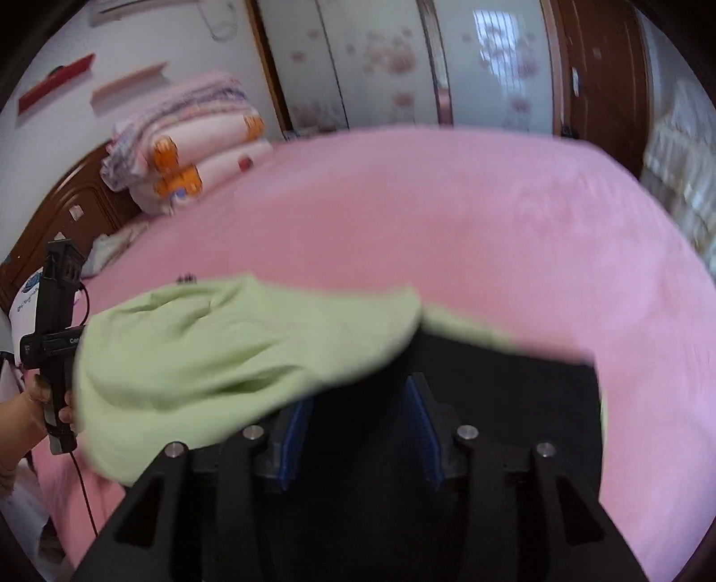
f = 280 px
* **estimated 3D distance, the point at (368, 104) to the point at (193, 197) (millimetres):** 1453
* **camera-to-point at (465, 385) distance (millimetres):** 194
* **straight-line distance the point at (203, 174) to the point at (430, 243) (millimetres):** 1009
